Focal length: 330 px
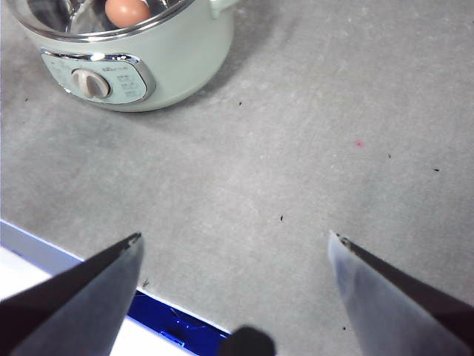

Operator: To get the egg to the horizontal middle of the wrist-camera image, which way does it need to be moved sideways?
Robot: right
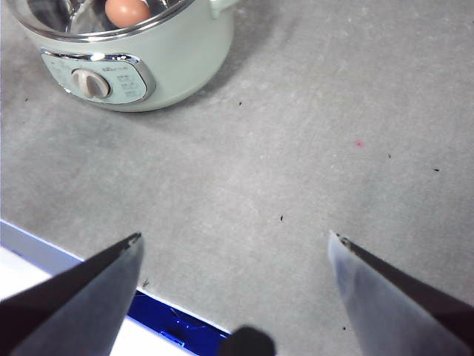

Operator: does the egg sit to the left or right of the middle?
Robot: left
